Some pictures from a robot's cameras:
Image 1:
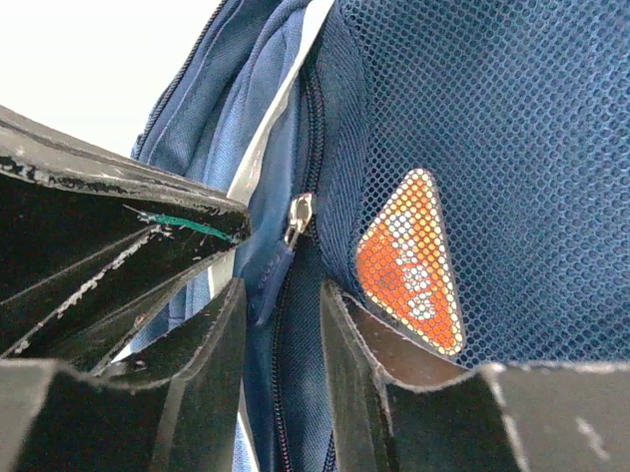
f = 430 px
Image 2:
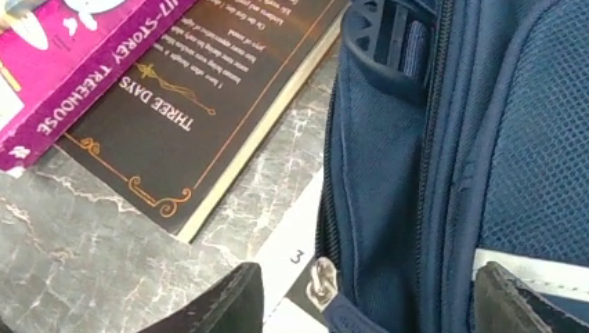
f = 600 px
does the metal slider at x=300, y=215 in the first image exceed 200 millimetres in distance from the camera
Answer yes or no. No
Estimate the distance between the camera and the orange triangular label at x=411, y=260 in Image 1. 125 millimetres
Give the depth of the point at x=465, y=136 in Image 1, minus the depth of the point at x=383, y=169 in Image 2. -80 millimetres
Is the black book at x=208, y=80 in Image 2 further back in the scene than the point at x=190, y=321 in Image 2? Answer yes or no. Yes
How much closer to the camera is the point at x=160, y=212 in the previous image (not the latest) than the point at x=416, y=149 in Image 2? 86 millimetres
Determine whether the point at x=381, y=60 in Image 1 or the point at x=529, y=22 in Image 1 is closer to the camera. The point at x=529, y=22 in Image 1
